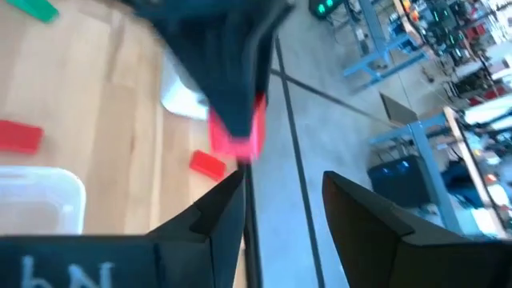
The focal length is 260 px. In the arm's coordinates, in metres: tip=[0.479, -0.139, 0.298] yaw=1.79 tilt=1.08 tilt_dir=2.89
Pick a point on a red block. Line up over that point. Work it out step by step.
Red block: pixel (20, 135)
Where the gripper would land: (98, 258)
Error right in the image ≈ -0.119 m
Error up in the image ≈ 0.116 m
Image right, in the arm's axes = (cos(yaw), sin(yaw)) = (cos(1.79), sin(1.79)) = (-0.217, 0.976)
Image up, in the arm's axes = (-sin(yaw), cos(yaw)) = (-0.976, -0.217)
Move = error right * image right + error up * image up = -0.119 * (-0.217, 0.976) + 0.116 * (-0.976, -0.217) = (-0.087, -0.141) m
Target = tip + move = (0.479, -0.139) + (-0.087, -0.141) = (0.392, -0.280) m
Length of the move = sqrt((-0.087)^2 + (-0.141)^2) = 0.166 m
Lined up before the move (within 0.02 m)? 0.166 >= 0.02, so no
